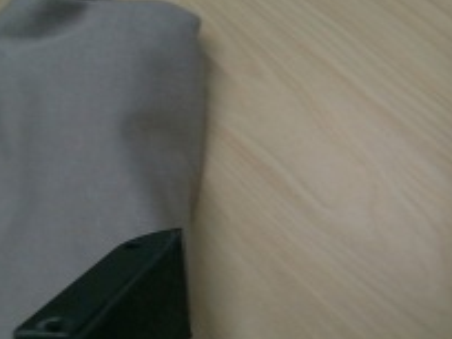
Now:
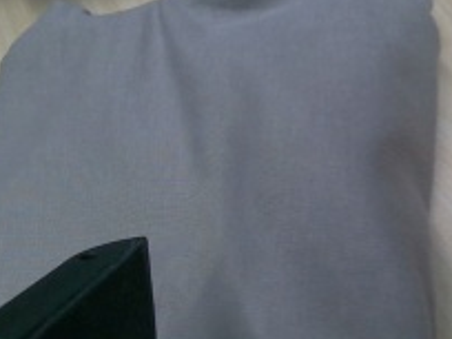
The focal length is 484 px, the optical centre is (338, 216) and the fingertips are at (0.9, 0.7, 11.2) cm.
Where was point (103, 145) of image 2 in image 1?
out of view
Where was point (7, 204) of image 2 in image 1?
out of view
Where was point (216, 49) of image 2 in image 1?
[13, 67]
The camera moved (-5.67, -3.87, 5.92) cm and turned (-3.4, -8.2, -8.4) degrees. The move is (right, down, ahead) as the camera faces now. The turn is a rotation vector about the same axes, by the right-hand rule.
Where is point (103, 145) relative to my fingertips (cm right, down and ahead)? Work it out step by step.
Match in image 1: out of view, so can't triangulate
Estimated depth ≈ 15.1 cm
Right of the camera = (x - centre x) · depth / focal length = (103 - 338) · 15.1 / 484 = -7.3 cm
Down from the camera = (y - centre y) · depth / focal length = (145 - 216) · 15.1 / 484 = -2.2 cm
Offset = (right, down, depth) - fingertips = (-7.3, -2.2, 15.1) - (0.9, 0.7, 11.2) = (-8.2, -2.9, 3.9) cm
Between the fingers? no
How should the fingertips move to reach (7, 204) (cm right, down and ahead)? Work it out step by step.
Match in image 1: out of view, so can't triangulate
Estimated depth ≈ 15.0 cm
Right of the camera = (x - centre x) · depth / focal length = (7 - 338) · 15.0 / 484 = -10.3 cm
Down from the camera = (y - centre y) · depth / focal length = (204 - 216) · 15.0 / 484 = -0.4 cm
Offset = (right, down, depth) - fingertips = (-10.3, -0.4, 15.0) - (0.9, 0.7, 11.2) = (-11.2, -1.1, 3.8) cm
Between the fingers? no
